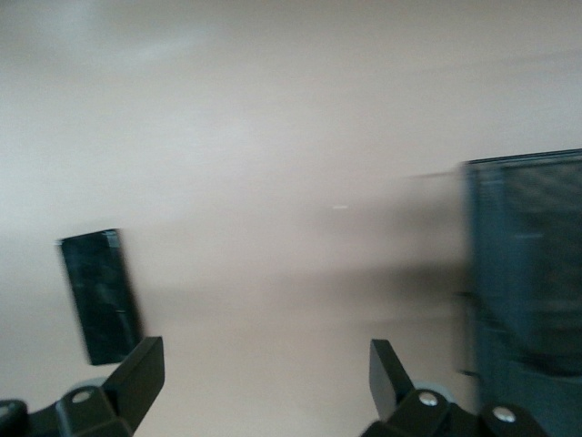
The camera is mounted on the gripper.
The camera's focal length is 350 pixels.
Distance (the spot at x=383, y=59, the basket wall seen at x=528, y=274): 242 mm.
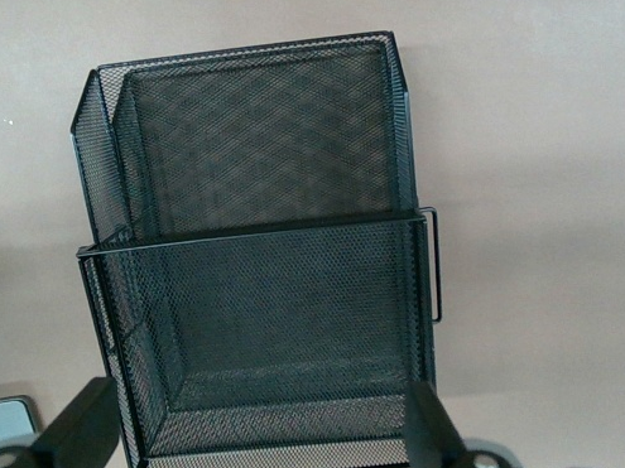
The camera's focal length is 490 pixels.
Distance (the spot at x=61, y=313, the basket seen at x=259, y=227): 292 mm.
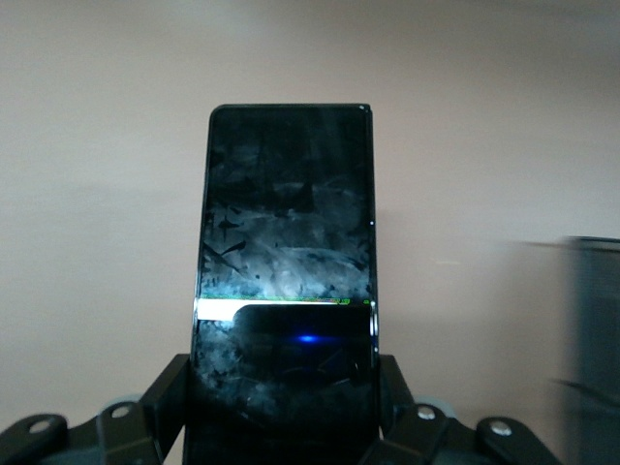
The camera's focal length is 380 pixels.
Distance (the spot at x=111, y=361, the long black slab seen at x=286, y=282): 225 mm.
